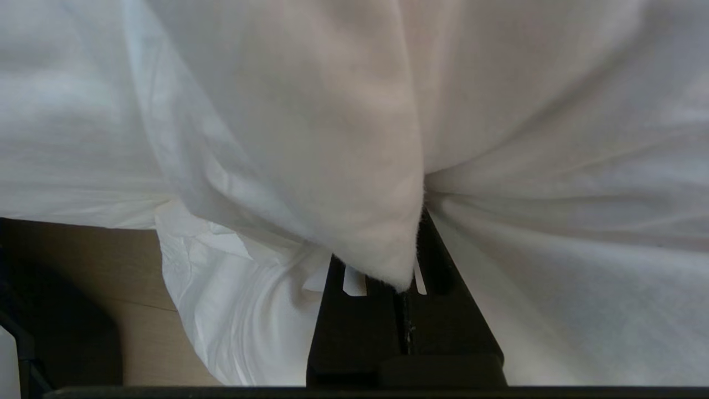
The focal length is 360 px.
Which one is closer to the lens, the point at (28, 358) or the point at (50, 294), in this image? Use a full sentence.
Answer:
Comparing how far the point at (28, 358) and the point at (50, 294) are from the camera, the nearer is the point at (28, 358).
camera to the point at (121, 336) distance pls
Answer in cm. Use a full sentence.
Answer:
The point at (121, 336) appears at a camera distance of 56.0 cm.
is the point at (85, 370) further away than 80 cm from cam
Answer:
No.
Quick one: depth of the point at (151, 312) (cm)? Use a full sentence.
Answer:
From where the picture was taken, the point at (151, 312) is about 57.1 cm away.
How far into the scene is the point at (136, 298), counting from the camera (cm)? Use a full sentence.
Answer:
The point at (136, 298) has a depth from the camera of 56.5 cm.
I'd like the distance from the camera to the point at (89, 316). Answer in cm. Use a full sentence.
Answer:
The depth of the point at (89, 316) is 51.5 cm.
